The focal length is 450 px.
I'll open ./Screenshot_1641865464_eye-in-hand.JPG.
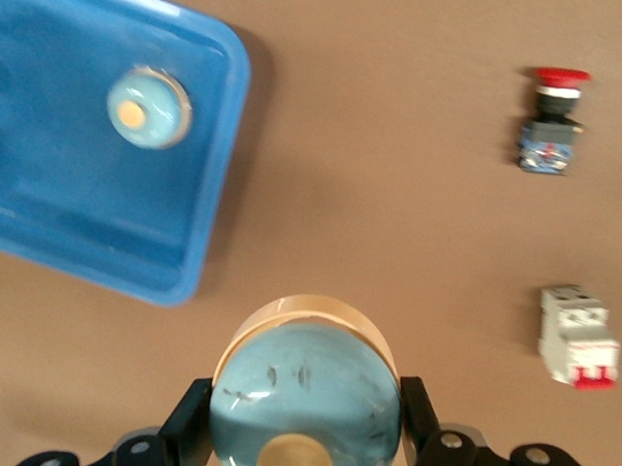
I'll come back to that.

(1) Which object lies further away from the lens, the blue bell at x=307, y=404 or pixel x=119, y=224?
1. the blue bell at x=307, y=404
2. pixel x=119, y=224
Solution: 2
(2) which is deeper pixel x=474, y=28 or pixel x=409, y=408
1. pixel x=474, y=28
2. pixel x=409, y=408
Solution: 1
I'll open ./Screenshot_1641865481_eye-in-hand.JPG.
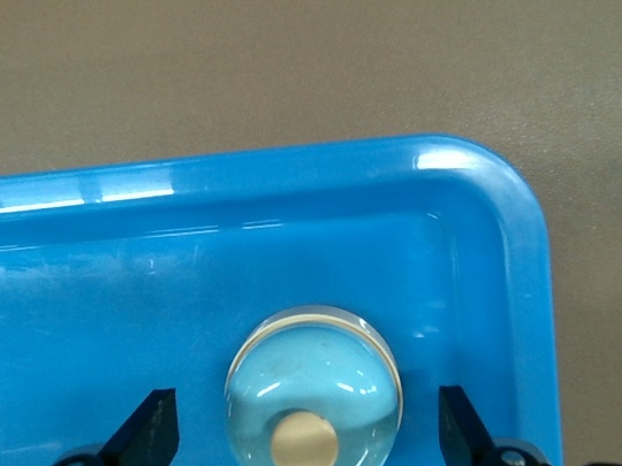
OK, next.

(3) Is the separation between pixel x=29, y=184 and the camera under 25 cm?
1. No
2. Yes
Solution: 2
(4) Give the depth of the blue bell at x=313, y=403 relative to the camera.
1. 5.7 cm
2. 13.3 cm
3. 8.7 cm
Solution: 2
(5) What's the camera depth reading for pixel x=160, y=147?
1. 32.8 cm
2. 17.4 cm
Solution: 2
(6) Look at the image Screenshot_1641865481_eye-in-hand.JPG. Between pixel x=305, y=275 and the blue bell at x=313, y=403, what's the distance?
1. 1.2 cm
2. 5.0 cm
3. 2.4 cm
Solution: 2
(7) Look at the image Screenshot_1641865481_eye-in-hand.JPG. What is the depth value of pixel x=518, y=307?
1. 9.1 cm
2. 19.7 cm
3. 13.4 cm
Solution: 3
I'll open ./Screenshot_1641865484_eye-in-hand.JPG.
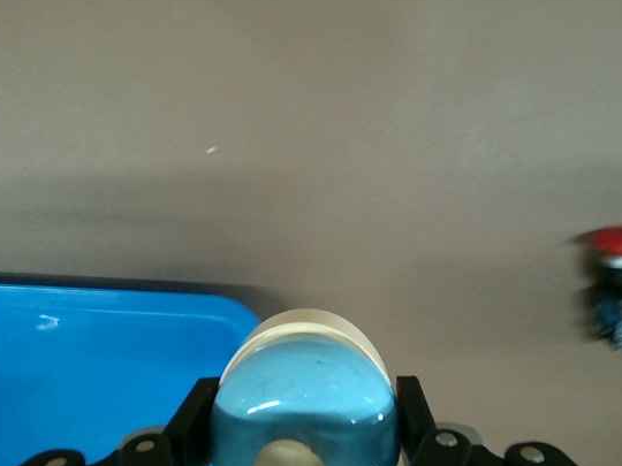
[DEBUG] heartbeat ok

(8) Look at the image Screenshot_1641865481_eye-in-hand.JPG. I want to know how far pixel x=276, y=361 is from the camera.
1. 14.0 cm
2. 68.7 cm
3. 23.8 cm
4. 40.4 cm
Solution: 1
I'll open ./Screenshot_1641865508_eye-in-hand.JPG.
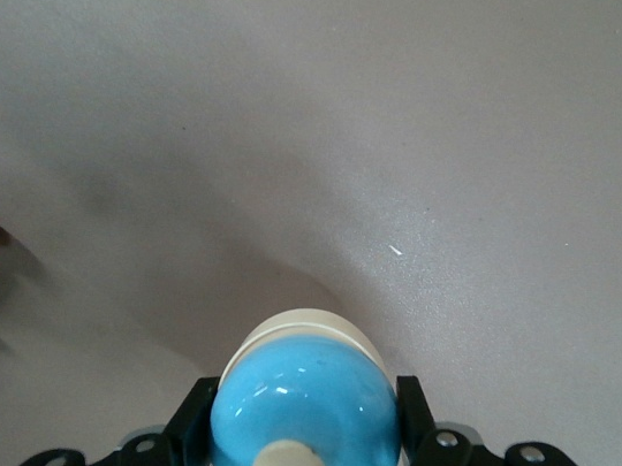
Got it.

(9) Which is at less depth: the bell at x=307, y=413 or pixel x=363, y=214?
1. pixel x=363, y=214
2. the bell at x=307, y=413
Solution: 2
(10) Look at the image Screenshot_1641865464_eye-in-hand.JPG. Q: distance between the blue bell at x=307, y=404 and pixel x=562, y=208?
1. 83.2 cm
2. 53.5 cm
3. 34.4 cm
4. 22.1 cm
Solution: 3
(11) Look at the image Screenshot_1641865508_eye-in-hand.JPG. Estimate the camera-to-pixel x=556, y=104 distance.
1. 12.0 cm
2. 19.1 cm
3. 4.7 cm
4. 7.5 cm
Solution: 2
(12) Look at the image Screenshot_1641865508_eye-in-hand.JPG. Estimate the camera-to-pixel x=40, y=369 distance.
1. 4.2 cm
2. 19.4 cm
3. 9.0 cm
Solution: 2
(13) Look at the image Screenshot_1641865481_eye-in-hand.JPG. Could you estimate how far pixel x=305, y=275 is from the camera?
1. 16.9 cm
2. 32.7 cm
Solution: 1
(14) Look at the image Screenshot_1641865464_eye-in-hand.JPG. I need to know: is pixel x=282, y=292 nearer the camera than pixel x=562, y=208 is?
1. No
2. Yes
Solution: 1
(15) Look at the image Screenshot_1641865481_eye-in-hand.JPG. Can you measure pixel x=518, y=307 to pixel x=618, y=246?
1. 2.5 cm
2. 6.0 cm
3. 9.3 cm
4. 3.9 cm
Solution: 2
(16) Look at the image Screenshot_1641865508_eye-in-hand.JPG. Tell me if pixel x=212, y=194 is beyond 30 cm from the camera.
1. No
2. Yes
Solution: 1
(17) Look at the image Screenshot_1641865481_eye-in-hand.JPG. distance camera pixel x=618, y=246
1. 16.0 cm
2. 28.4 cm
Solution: 1
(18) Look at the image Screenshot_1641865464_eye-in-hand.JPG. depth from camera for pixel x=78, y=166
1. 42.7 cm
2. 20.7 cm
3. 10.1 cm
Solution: 1
